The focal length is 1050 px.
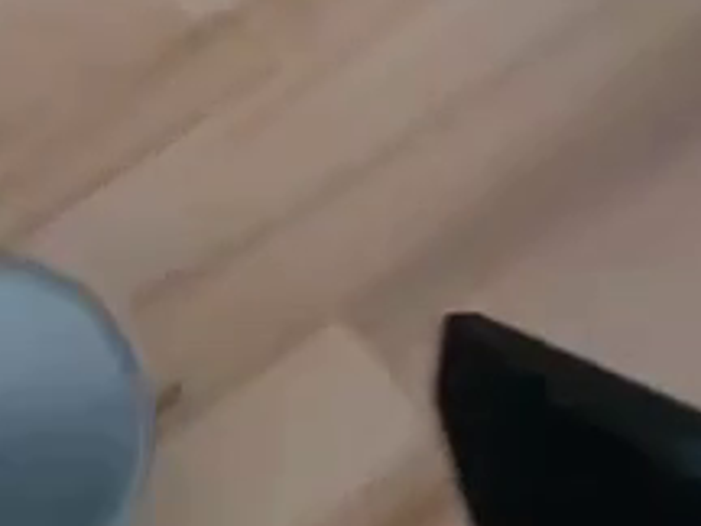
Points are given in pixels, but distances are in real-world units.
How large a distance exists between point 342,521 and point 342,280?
6.9 cm

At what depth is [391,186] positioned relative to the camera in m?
0.33

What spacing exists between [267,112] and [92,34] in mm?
60

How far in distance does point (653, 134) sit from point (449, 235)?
0.244 feet

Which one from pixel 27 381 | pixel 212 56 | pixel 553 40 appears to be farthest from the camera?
pixel 553 40

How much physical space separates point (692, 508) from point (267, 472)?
238 mm

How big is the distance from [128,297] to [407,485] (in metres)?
0.10

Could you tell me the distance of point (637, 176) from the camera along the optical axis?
0.35 m

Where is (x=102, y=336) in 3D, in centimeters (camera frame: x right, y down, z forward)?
(-5.1, 1.5, 21.2)

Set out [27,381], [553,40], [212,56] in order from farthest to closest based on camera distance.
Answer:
[553,40]
[212,56]
[27,381]

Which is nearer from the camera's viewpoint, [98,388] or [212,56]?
[98,388]

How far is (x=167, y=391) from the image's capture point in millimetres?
305

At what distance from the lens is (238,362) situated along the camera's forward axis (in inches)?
12.27

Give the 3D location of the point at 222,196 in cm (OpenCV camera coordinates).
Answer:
(-3.9, -2.0, 31.8)

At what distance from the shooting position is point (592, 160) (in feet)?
1.15

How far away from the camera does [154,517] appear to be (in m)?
0.30

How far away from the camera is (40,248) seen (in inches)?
11.87

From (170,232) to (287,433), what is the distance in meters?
0.07

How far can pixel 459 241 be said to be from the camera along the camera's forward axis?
33.5 cm

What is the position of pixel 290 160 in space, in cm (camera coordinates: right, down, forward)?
(-1.9, -3.1, 32.5)

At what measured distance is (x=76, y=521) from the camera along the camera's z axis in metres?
0.20

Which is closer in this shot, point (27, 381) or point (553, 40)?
point (27, 381)

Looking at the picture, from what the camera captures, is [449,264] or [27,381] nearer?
[27,381]
